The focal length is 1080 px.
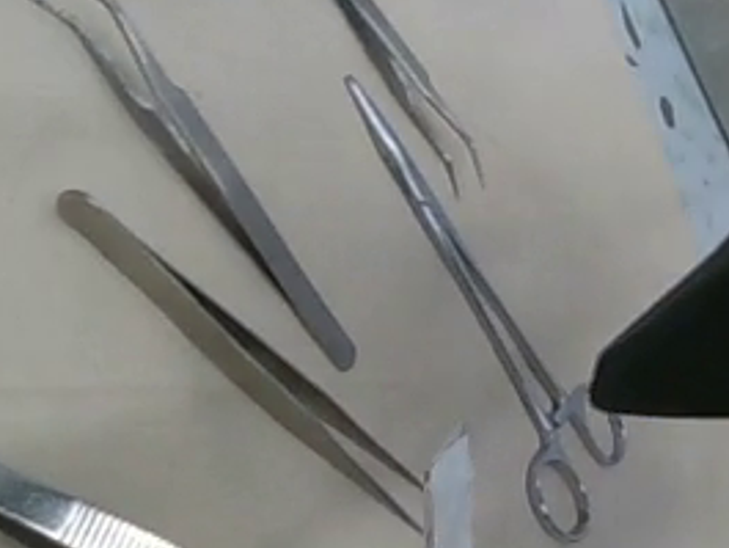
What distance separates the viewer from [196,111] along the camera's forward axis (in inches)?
11.13

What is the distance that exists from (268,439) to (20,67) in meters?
0.098

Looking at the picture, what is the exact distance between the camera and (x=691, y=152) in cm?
53.8

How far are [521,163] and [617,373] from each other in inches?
7.25

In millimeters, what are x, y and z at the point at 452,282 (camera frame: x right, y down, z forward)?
(28, 3, 339)

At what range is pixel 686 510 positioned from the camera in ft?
1.310

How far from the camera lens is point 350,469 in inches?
10.80

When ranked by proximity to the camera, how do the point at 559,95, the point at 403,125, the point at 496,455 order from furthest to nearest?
the point at 559,95
the point at 403,125
the point at 496,455

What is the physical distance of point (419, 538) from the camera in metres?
0.284

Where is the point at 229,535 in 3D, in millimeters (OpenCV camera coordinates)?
(-30, 58, 239)

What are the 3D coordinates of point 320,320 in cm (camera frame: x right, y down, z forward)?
(-1.1, 1.3, 28.7)

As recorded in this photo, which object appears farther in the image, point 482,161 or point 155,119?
point 482,161

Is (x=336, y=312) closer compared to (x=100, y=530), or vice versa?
(x=100, y=530)

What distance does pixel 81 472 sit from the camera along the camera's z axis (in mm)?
219

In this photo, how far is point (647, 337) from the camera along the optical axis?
0.223 metres

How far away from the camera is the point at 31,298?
22.7 cm

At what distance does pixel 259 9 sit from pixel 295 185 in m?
0.053

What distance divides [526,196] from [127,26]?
168 mm

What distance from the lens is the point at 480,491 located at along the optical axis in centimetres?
31.0

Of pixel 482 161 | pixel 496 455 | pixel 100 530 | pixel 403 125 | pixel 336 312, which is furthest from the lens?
pixel 482 161

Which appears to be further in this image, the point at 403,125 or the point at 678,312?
the point at 403,125

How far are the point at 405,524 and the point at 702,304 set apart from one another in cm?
10.3

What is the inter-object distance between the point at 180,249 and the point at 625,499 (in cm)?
19.3
